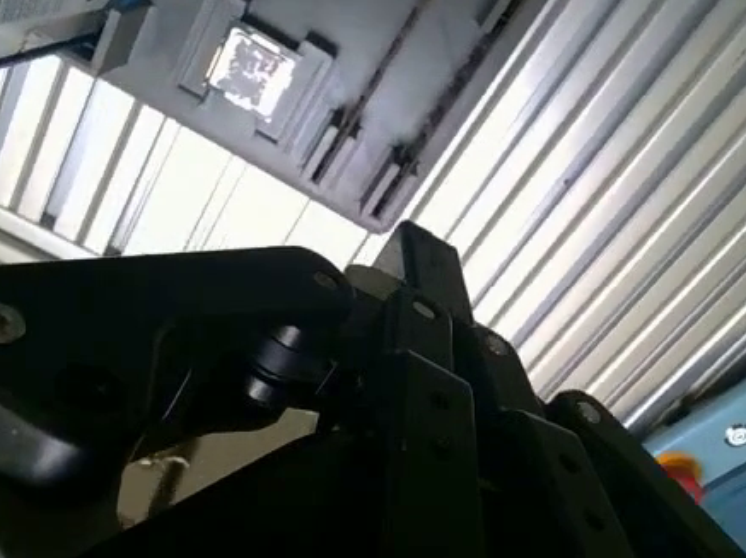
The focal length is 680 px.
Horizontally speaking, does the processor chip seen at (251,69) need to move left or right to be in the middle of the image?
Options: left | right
right
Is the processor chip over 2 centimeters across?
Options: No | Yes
Yes
